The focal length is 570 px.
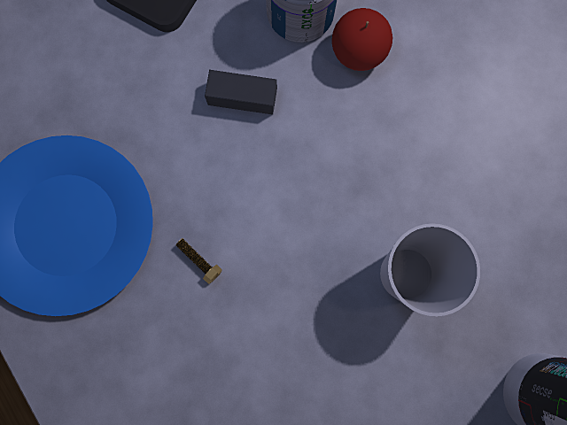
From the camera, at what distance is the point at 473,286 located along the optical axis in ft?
1.710

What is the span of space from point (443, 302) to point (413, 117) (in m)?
0.226

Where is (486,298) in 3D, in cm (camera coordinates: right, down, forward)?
(22.7, 9.6, 63.1)

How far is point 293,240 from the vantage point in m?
0.640

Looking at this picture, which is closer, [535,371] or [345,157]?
[535,371]

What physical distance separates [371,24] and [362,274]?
0.274 meters

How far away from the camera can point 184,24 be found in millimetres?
676

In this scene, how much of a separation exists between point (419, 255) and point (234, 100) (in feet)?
0.886

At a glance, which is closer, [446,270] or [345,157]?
[446,270]

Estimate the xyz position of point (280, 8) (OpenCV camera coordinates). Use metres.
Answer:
(-0.003, -0.218, 0.603)

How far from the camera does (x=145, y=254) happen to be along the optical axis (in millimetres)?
621

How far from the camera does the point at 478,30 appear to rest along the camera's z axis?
2.220ft

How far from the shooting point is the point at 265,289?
2.072ft

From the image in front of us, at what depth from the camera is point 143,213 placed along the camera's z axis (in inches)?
24.76

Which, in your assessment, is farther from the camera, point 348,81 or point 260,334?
point 348,81

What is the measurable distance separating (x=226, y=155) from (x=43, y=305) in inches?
10.22

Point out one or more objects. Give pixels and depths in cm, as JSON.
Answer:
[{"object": "cup", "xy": [431, 270], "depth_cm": 62.9}, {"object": "box", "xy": [241, 91], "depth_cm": 63.1}, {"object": "plate", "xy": [70, 225], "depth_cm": 63.7}, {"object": "bolt", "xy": [199, 261], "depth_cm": 62.1}]

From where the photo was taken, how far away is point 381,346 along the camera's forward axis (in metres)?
0.623
